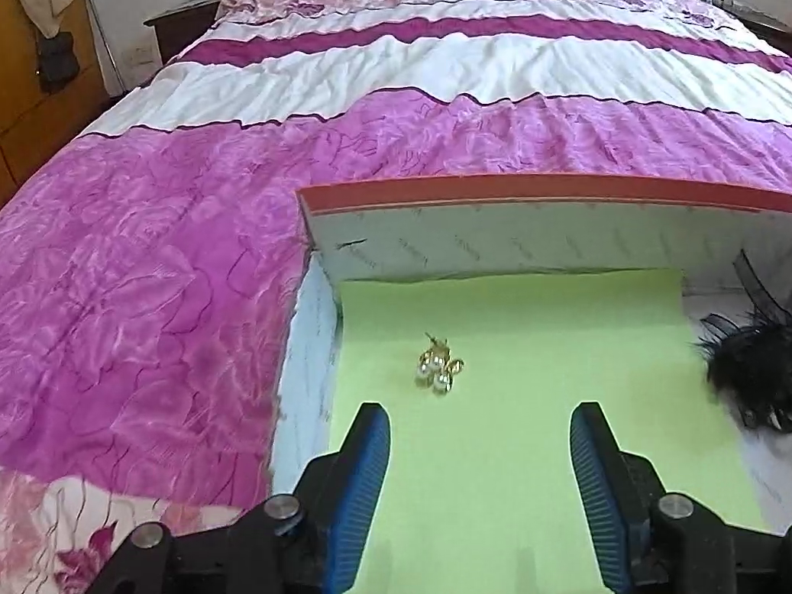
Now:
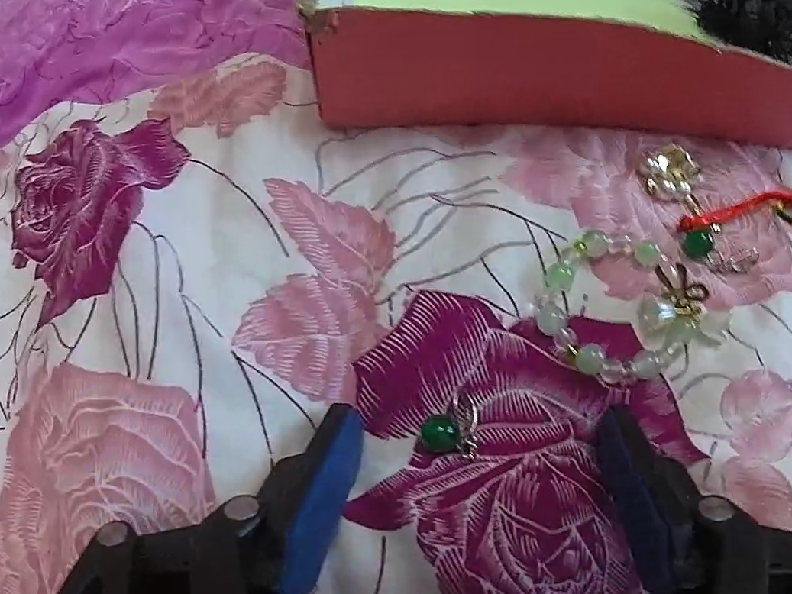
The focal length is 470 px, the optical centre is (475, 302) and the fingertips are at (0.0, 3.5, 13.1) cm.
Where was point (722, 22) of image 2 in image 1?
[739, 378]
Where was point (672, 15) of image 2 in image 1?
[681, 368]
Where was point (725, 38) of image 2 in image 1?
[737, 396]
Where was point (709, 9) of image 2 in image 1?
[726, 361]
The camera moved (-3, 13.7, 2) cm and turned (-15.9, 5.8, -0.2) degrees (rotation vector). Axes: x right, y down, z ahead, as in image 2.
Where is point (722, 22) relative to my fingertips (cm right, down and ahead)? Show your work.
In image 1: (739, 378)
Lens distortion: too large to triangulate
Depth ≈ 20.4 cm
Right of the camera ≈ 14.0 cm
Down from the camera ≈ -15.9 cm
Offset = (right, down, depth) − fingertips = (14.0, -15.9, 20.4) − (0.0, 3.5, 13.1) = (14.0, -19.4, 7.3) cm
If I closed now, would that point be between the fingertips? no
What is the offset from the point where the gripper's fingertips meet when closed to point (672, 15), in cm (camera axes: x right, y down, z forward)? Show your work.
In image 1: (681, 368)
Lens distortion: too large to triangulate
Depth ≈ 21.9 cm
Right of the camera ≈ 11.5 cm
Down from the camera ≈ -16.7 cm
Offset = (right, down, depth) − fingertips = (11.5, -16.7, 21.9) − (0.0, 3.5, 13.1) = (11.5, -20.2, 8.8) cm
If I closed now, would that point be between the fingertips? no
